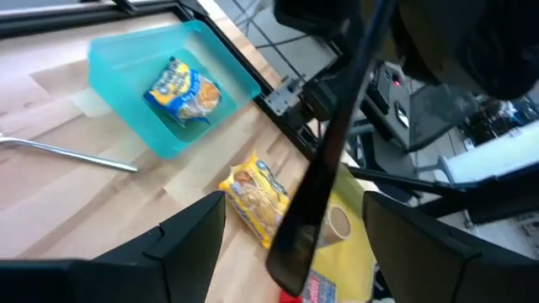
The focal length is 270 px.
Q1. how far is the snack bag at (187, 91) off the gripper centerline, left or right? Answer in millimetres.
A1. 155mm left, approximately.

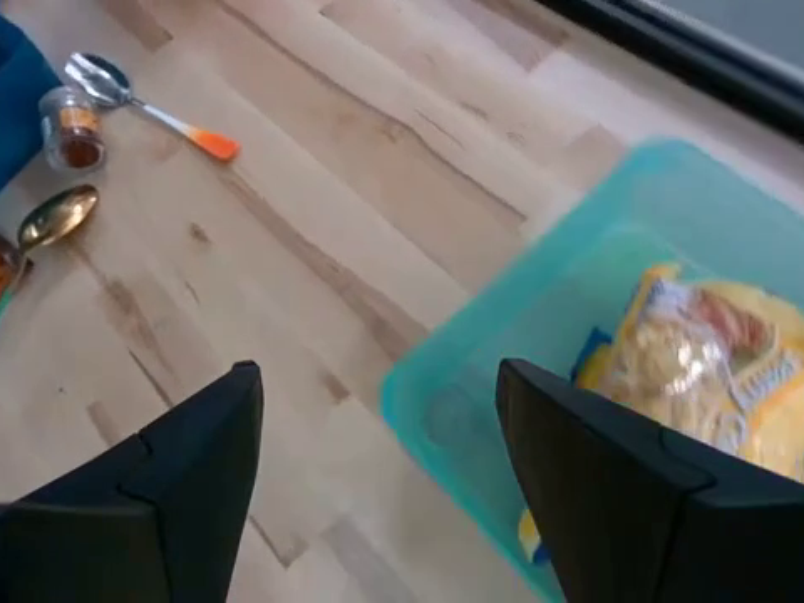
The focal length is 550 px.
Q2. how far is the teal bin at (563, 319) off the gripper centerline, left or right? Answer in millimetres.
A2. 109mm right, approximately.

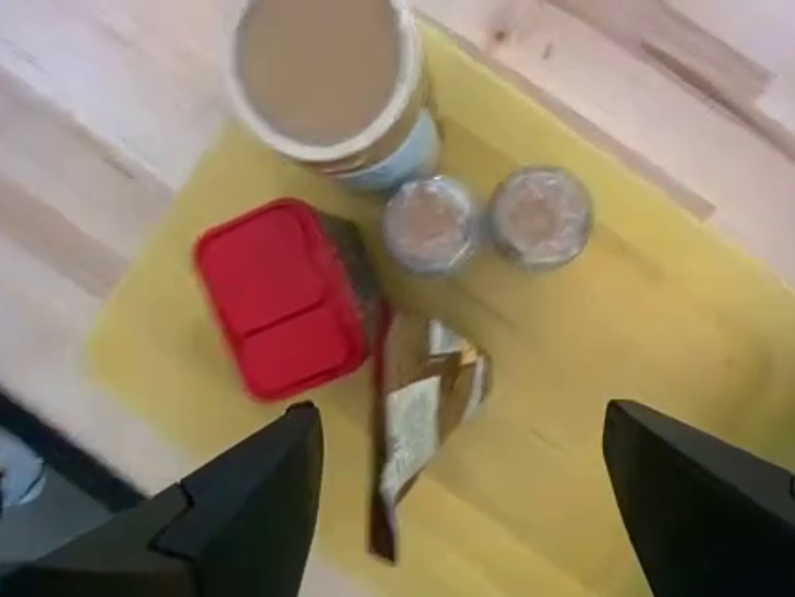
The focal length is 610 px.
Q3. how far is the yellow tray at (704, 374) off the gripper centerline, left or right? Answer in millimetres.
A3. 119mm right, approximately.

